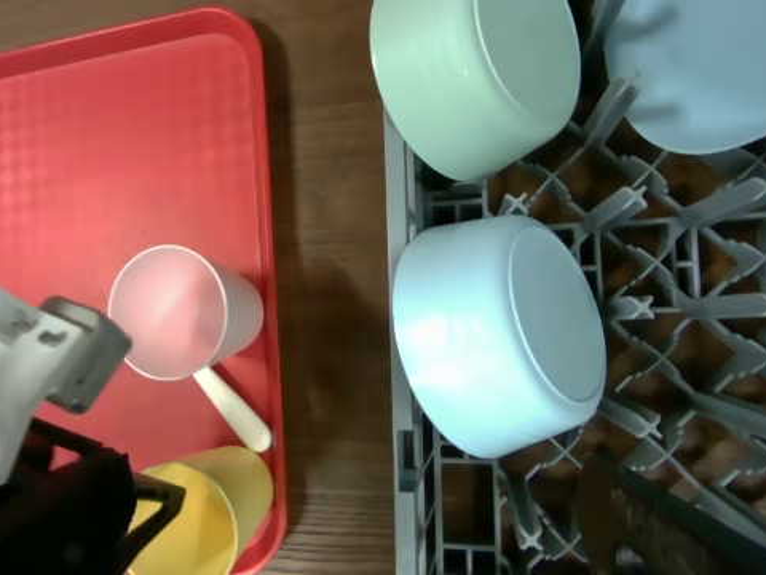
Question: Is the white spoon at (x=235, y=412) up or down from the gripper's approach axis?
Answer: Move the gripper down.

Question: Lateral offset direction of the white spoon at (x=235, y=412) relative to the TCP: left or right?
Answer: Left, I think.

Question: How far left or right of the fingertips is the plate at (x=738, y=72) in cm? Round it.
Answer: Roughly 17 cm to the right.

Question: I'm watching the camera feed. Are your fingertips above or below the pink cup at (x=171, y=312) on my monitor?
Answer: The fingertips appear below the pink cup at (x=171, y=312) in the photo.

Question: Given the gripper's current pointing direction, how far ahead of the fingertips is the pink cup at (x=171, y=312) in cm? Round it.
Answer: It's 22 cm.

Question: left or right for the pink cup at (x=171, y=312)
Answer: For the pink cup at (x=171, y=312), it's left.

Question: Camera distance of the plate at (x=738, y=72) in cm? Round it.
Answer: 23 cm, roughly.

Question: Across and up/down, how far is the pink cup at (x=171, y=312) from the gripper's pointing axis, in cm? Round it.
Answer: Move the gripper 12 cm to the left and 8 cm down.

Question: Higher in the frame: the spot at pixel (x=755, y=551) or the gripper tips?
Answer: The gripper tips are higher in the frame.

